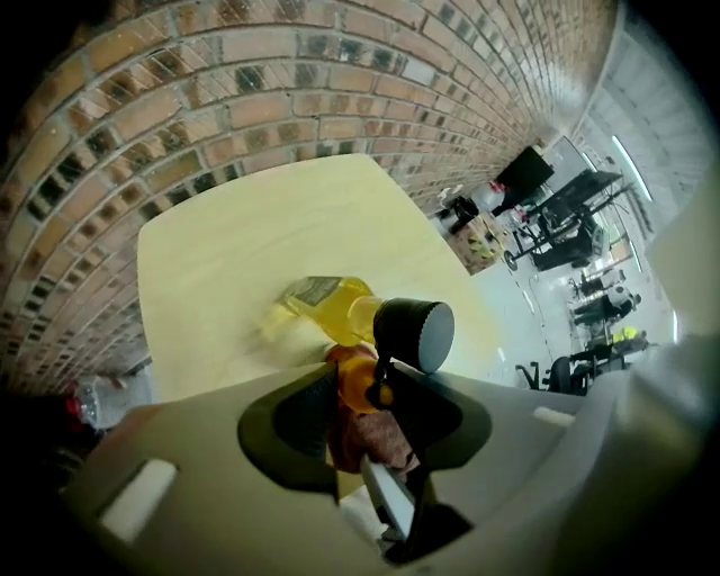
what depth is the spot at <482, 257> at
Maybe 1217 millimetres.
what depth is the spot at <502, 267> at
Maybe 1637 millimetres.
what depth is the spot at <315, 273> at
Maybe 262 millimetres.
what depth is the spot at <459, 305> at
Maybe 318 millimetres.
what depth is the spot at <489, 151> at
Maybe 836 millimetres.
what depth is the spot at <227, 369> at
Maybe 179 millimetres.
